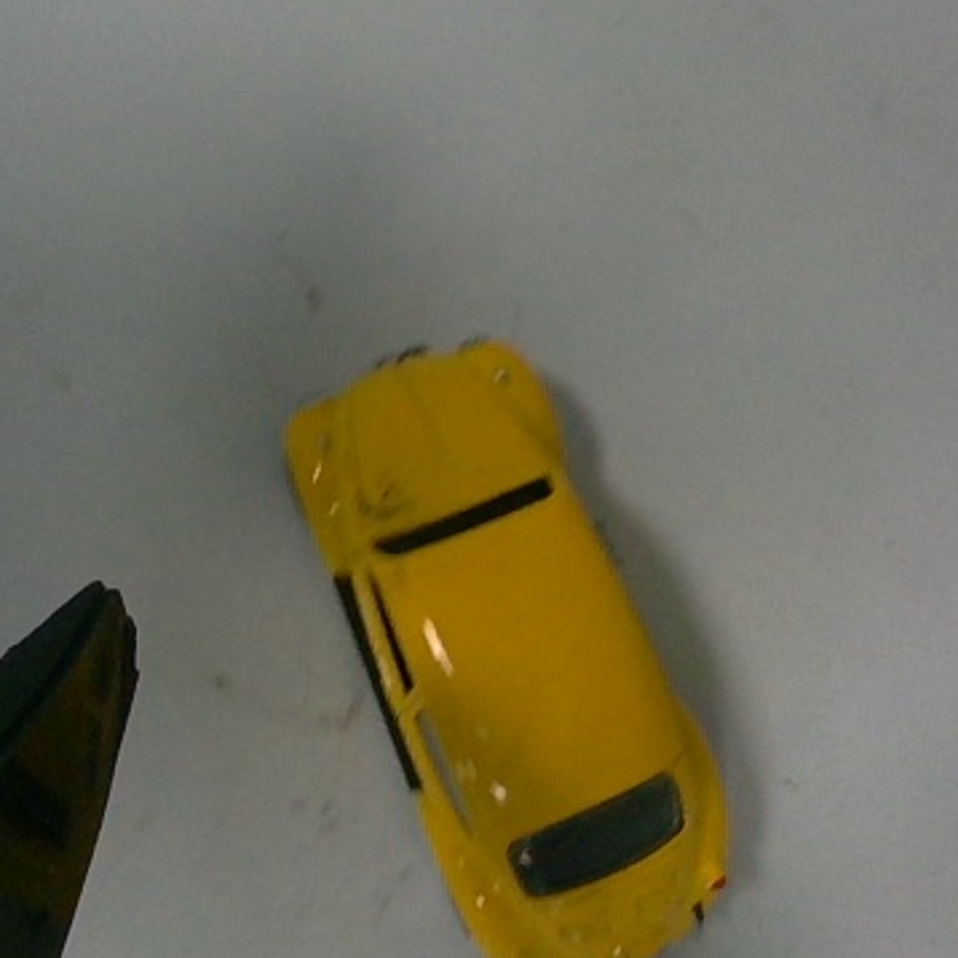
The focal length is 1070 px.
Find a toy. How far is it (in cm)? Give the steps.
Location: (560, 769)
Edges: (384, 714), (635, 614)
Size in the image = √((635 − 384)² + (714 − 614)²) = 270 px
Actual size ≈ 4.5 cm
Depth = focal length × actual size / size in the image = 1070 × 4.5 / 270 = 17.8 cm
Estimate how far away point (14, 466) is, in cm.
20.4
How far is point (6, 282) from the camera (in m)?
0.220
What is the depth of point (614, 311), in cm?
22.4
